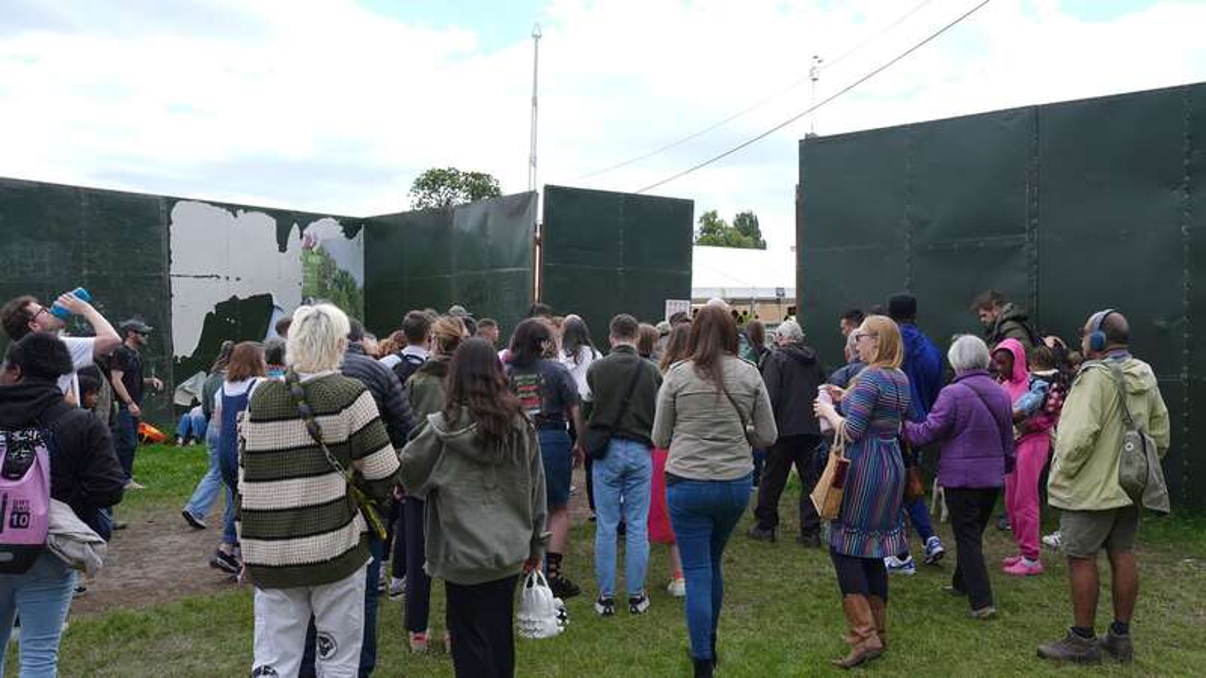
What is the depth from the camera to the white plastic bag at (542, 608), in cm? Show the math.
Edges: (539, 569), (539, 639)
Actual size across the view: about 38.0 cm
Size in pixels = 639 - 569 = 70 px
Focal length: about 910 px
Depth = focal length * actual size / size in pixels = 910 * 38.0 / 70 = 494.0 cm
